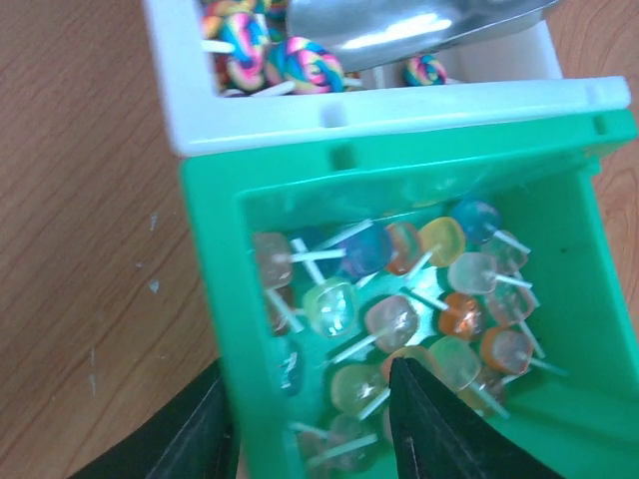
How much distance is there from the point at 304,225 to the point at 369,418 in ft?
0.268

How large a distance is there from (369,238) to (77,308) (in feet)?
0.365

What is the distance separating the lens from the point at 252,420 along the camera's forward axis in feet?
0.264

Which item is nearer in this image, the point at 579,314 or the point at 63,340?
the point at 63,340

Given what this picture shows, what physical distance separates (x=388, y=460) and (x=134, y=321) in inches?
4.39

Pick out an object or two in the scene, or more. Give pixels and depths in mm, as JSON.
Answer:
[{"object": "green plastic bin", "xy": [428, 166], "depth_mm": 102}]

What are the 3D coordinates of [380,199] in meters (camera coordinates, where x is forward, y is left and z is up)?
(0.129, -0.022, 0.014)

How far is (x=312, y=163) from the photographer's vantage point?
90 millimetres

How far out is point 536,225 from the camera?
182mm

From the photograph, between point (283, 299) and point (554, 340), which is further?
point (554, 340)

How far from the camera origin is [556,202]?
17.3 cm

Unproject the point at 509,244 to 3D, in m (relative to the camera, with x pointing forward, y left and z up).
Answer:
(0.188, -0.094, -0.002)

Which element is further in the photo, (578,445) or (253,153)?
(578,445)

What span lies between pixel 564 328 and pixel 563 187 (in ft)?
0.212

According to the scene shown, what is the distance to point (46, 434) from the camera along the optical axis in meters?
0.128

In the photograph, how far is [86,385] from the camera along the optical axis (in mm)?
133

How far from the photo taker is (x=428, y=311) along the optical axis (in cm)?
17.4

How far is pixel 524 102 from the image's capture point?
0.111 metres
